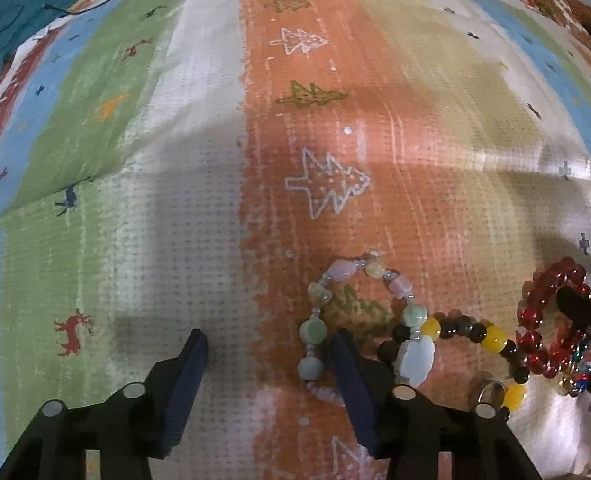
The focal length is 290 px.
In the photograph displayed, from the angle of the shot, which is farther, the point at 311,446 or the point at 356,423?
the point at 311,446

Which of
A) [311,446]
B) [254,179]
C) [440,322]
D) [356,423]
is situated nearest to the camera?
[356,423]

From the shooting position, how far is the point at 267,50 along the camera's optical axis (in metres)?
0.181

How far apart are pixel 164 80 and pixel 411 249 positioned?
194 mm

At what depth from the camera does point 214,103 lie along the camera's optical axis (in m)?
0.161

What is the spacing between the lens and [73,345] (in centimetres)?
11.0

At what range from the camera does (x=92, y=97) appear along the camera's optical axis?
174 millimetres

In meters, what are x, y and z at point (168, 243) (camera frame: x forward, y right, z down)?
(0.127, -0.059, 0.001)

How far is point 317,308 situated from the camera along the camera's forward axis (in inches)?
4.70

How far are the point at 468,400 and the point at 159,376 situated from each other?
13.5 cm

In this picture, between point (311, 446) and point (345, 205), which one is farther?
point (345, 205)

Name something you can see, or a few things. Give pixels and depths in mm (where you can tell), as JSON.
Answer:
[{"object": "pastel bracelet", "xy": [401, 285]}, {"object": "striped cloth", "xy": [168, 152], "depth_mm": 145}, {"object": "teal garment", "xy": [12, 15]}]

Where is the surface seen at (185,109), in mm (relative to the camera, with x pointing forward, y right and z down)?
(160, -66, -83)

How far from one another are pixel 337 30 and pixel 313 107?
0.104 m

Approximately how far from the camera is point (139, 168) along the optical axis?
0.141 m

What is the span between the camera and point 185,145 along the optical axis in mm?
147

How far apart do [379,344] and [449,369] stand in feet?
0.126

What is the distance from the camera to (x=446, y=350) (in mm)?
115
